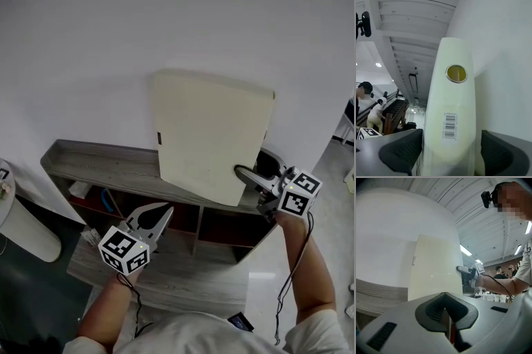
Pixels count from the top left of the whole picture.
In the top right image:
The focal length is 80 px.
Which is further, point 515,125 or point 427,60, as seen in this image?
point 427,60

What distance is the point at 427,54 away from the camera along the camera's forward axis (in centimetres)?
184.4

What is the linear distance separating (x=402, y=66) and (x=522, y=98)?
2664 millimetres

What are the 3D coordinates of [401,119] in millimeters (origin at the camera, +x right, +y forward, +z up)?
(-2339, 3873, -1685)

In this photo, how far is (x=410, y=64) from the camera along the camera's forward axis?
2.15m

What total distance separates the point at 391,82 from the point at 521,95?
6863 mm

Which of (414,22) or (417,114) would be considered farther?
(417,114)

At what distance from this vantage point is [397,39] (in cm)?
145.8

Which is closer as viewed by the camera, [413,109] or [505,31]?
[505,31]

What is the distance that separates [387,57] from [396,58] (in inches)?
12.24

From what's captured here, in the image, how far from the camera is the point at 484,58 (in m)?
0.19

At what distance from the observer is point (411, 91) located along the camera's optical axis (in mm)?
3861

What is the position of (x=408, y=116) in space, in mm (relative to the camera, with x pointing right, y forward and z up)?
(-3346, 6893, -2633)

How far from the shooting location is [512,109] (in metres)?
0.10

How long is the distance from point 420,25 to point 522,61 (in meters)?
1.60

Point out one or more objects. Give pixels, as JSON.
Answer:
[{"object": "barcode label", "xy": [449, 126]}, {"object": "round gold sticker", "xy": [456, 73]}]

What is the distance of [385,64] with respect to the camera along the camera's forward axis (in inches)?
70.65

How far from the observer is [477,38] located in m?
0.23
